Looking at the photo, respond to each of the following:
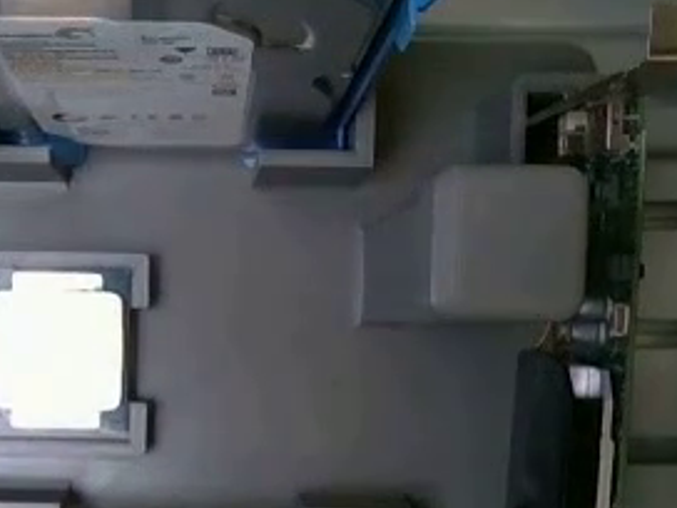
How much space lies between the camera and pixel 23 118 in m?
0.274

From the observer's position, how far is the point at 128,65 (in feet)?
0.755

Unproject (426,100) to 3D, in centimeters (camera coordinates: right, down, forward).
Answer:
(2.7, -4.8, 33.4)

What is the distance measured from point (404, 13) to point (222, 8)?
0.117 ft

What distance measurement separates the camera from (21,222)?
1.026 feet

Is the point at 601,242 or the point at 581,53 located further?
the point at 581,53

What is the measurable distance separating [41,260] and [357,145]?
0.103 m

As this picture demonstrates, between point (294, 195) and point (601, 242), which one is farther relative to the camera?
point (294, 195)

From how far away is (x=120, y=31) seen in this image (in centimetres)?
20.8

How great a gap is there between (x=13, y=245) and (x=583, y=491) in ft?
0.615

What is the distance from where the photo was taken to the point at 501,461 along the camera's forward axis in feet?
1.070

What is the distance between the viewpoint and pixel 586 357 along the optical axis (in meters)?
0.269

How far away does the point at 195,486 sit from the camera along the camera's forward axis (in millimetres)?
314

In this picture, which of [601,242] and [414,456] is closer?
[601,242]

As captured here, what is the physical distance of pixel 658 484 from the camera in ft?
1.136

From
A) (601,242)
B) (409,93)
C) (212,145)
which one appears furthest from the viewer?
(409,93)

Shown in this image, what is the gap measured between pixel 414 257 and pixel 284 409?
0.121m

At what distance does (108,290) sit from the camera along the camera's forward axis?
0.304 m

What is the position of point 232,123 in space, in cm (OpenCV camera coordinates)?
(-3.1, -3.7, 28.4)

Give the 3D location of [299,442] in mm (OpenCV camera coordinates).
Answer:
(-13, 61, 319)

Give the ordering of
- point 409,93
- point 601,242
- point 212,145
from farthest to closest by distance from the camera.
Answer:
point 409,93 > point 212,145 > point 601,242

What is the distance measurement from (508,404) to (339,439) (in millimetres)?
56

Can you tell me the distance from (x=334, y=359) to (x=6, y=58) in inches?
5.86
